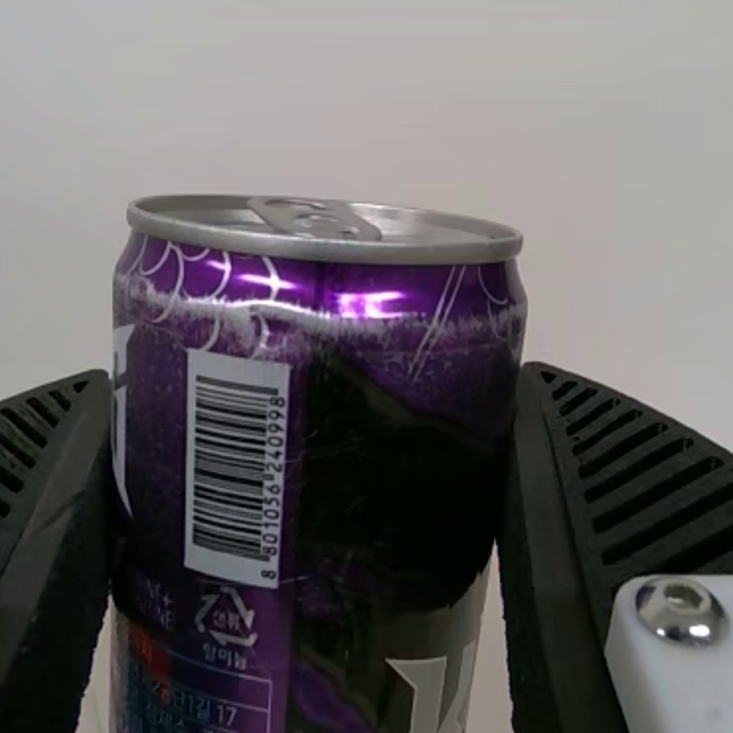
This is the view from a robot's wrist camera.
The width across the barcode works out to 1.2 centimeters.
